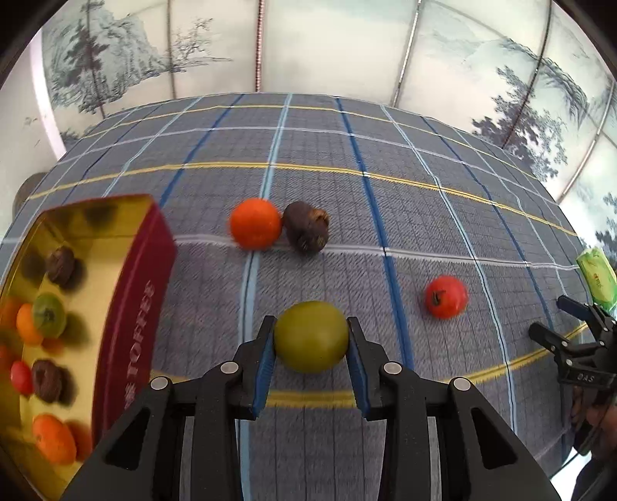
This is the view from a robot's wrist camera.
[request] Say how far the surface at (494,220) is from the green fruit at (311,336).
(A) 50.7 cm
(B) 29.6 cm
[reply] (B) 29.6 cm
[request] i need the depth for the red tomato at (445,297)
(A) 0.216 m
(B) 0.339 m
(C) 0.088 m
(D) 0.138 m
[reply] (D) 0.138 m
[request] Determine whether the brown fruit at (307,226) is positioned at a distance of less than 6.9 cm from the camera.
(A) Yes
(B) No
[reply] (B) No
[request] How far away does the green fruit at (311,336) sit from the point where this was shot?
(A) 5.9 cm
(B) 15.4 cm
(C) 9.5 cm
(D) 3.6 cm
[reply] (C) 9.5 cm
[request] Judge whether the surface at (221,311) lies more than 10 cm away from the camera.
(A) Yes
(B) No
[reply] (A) Yes
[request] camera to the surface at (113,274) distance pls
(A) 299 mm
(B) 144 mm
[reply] (B) 144 mm
